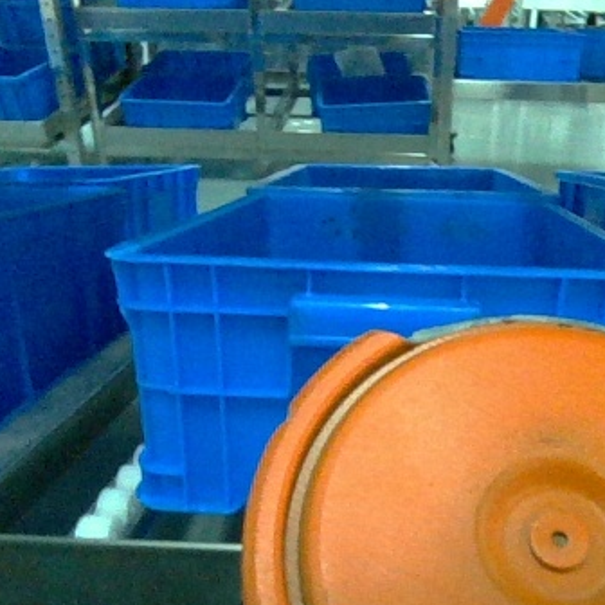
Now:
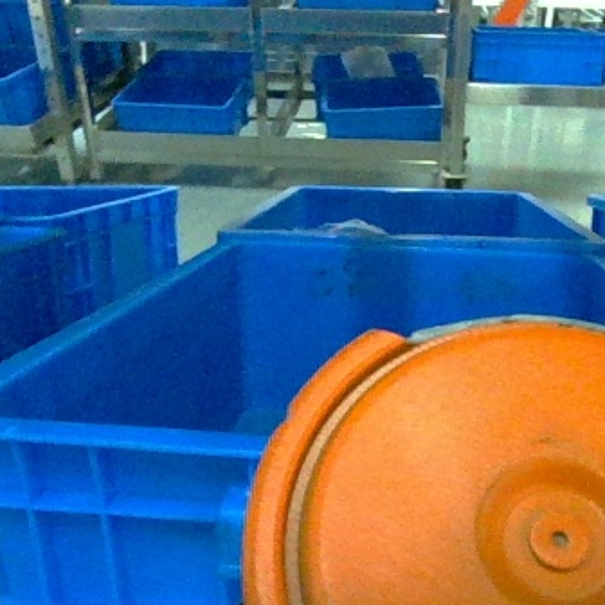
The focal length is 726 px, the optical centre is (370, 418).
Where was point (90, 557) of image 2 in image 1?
[205, 345]
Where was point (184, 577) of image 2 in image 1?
[264, 357]
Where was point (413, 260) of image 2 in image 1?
[403, 209]
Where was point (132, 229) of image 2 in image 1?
[164, 198]
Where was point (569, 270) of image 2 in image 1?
[530, 215]
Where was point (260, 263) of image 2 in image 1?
[281, 212]
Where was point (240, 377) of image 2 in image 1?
hidden
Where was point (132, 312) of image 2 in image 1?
[202, 224]
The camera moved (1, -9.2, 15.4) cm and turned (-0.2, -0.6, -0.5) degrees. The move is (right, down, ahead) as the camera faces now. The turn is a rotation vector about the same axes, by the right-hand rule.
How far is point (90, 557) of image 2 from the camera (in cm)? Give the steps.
Match in image 1: (205, 345)
Lens distortion: small
With the camera's turn undone = (205, 345) rotated by (0.2, 0.6, 0.5) degrees = (214, 341)
Disparity in y = 341 − 557 = -216 px
Pixels from centre = 341 − 418 = -77 px
Depth = (focal length × move down − pixels from centre × move ahead) ÷ disparity = (726 × (-9.2) − (-77) × 15.4) ÷ (-216) = (-6679.2 − (-1185.8)) ÷ (-216) = -5493.4 ÷ (-216) = 25.4 cm
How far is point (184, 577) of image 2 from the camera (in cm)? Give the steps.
Match in image 1: (264, 357)
Lens distortion: small
With the camera's turn undone = (264, 357) rotated by (0.2, 0.6, 0.5) degrees = (272, 354)
Disparity in y = 354 − 577 = -223 px
Pixels from centre = 354 − 418 = -64 px
Depth = (focal length × move down − pixels from centre × move ahead) ÷ disparity = (726 × (-9.2) − (-64) × 15.4) ÷ (-223) = (-6679.2 − (-985.6)) ÷ (-223) = -5693.6 ÷ (-223) = 25.5 cm
